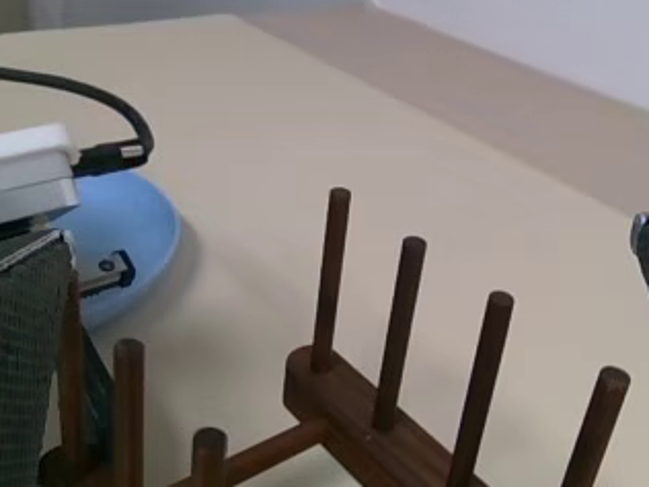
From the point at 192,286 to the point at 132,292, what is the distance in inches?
1.81

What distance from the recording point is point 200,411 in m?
0.34

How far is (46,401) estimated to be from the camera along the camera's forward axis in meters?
0.09

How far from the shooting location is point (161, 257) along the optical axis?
410 mm

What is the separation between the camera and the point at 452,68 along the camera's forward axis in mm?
802

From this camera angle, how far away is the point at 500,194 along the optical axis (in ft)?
1.83

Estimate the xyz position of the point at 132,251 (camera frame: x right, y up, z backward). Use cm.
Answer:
(-10.3, -0.4, -43.4)

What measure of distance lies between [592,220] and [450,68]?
0.32 m

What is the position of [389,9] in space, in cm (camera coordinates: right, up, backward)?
(8.1, 29.4, -100.8)

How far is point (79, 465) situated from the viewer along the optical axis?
27.8 centimetres

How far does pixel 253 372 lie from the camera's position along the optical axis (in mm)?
369

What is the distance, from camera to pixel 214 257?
0.45 meters

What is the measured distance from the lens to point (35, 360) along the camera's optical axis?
86 millimetres

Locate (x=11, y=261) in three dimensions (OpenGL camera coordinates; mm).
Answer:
(-33, -2, -84)
